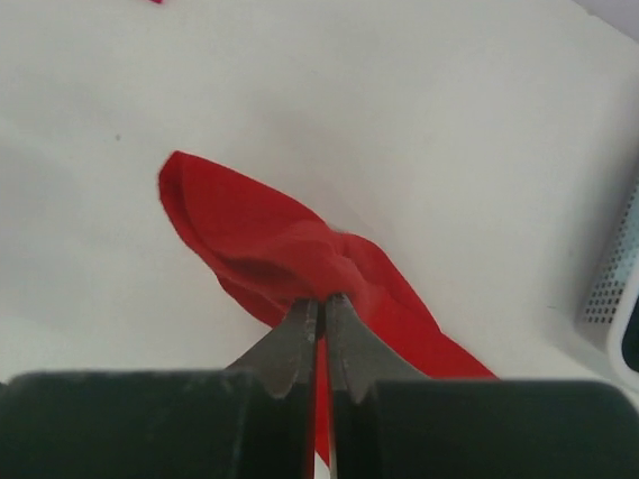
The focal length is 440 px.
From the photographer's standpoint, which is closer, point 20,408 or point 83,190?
point 20,408

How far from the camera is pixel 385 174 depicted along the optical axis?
49.4cm

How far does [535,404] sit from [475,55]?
22.21 inches

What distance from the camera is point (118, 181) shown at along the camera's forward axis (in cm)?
45.9

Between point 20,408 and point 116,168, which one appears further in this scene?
point 116,168

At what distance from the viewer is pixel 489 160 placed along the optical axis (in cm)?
50.9

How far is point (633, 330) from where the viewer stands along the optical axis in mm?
410

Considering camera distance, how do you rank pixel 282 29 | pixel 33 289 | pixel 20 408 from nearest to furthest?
pixel 20 408, pixel 33 289, pixel 282 29

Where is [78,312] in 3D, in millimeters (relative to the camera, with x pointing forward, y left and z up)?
(445, 245, -74)

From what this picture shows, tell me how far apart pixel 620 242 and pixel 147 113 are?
542 millimetres

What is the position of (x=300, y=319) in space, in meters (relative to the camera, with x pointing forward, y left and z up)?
(0.107, 0.005, -0.020)

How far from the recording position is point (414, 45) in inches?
20.06

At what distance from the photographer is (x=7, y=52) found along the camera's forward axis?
457mm

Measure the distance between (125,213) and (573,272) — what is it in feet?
1.673

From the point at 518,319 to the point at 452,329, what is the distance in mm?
81

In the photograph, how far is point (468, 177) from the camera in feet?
1.657

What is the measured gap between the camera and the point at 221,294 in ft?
1.516
